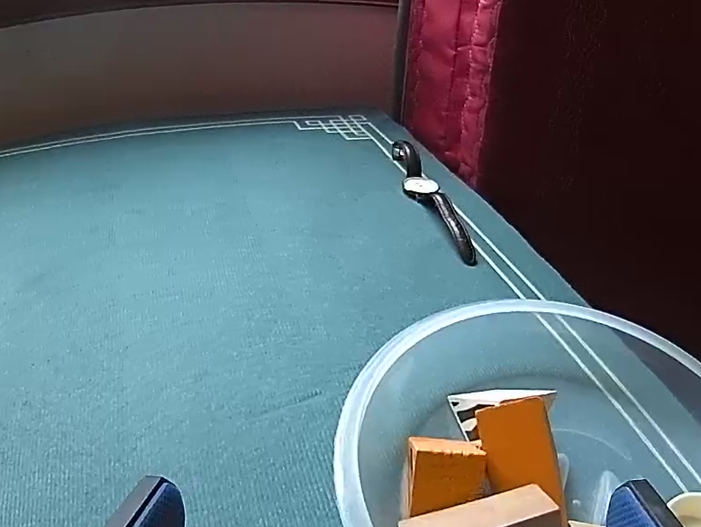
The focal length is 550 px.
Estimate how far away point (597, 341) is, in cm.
32.0
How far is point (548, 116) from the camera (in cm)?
46.3
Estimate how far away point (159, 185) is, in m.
0.425
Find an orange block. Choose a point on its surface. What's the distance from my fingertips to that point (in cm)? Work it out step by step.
Where the fingertips would meet: at (390, 469), depth ≈ 13.1 cm
Orange block: at (518, 445), depth ≈ 22.7 cm
Ahead = object depth - fingertip depth = 22.7 - 13.1 = 9.6 cm
Right of the fingertips ≈ 5.4 cm
Down from the fingertips ≈ 1.6 cm
Straight-line distance = sqrt(ahead^2 + right^2 + down^2) = sqrt(9.6^2 + 5.4^2 + 1.6^2) = 11.1 cm
